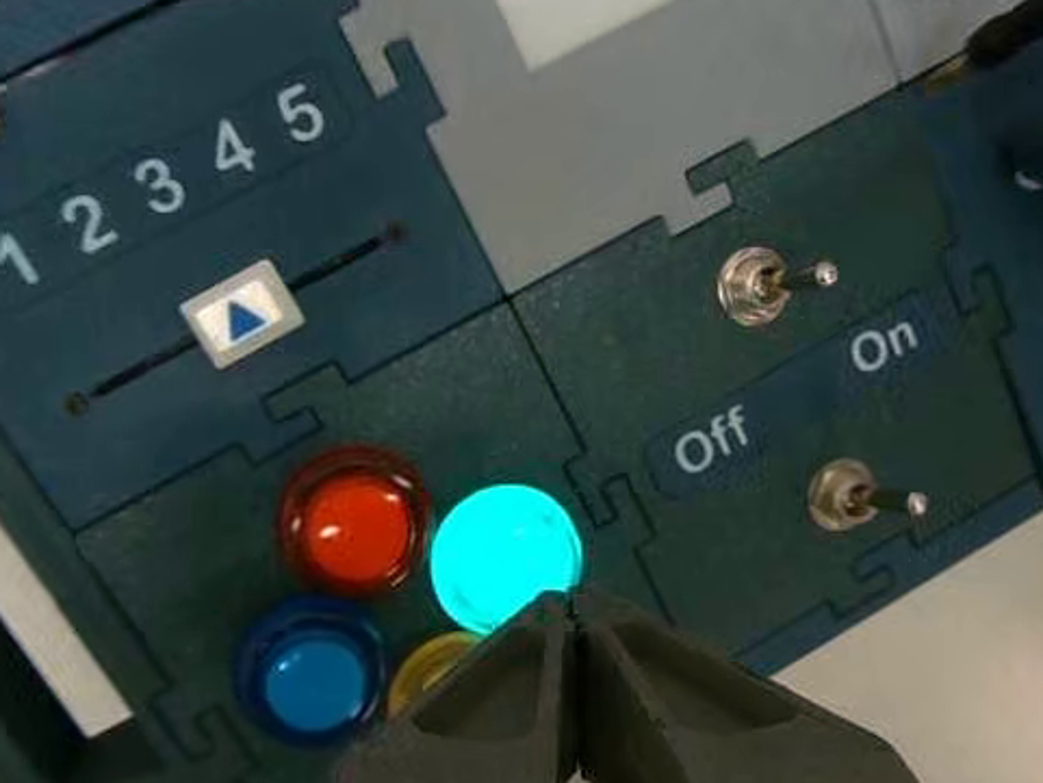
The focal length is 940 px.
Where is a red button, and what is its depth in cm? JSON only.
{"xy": [352, 510], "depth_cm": 18.6}
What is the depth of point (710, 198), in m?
0.20
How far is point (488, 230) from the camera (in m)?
0.19
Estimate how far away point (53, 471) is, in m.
0.18
